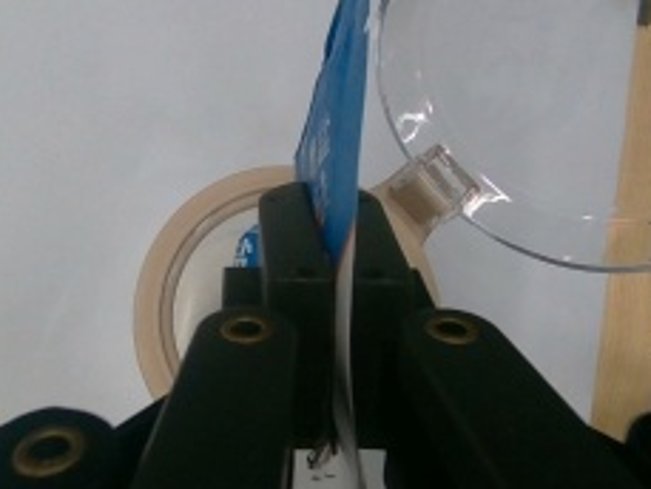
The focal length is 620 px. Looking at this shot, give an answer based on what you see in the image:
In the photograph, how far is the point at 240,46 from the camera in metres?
0.268

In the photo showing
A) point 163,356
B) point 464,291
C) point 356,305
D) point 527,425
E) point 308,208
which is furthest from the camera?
point 464,291

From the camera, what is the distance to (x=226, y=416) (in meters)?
0.063

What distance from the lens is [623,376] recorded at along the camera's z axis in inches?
11.49

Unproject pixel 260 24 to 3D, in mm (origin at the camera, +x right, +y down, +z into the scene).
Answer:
(-29, -98, 273)

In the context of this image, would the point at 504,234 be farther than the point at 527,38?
No

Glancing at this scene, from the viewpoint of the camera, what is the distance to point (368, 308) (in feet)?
0.288

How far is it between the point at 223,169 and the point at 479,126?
0.397ft

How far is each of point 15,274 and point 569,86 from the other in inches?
10.46

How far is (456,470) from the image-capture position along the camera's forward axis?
64 millimetres

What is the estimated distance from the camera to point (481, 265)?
0.916 feet

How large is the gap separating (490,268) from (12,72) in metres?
0.219

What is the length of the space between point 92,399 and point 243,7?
7.01 inches

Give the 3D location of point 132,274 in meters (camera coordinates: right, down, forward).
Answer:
(-0.076, 0.012, 0.238)

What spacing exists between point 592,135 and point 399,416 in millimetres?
268

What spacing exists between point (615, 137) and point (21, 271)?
0.912 ft

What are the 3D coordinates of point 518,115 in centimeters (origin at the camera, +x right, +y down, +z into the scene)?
(9.0, -6.1, 29.9)

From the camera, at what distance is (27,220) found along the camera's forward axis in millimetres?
232

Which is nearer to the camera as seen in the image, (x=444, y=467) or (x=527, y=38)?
(x=444, y=467)

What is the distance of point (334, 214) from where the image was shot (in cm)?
9.9

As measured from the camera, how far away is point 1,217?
230mm

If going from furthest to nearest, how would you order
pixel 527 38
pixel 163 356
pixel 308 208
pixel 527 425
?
pixel 527 38
pixel 163 356
pixel 308 208
pixel 527 425

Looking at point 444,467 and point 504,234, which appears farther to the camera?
point 504,234
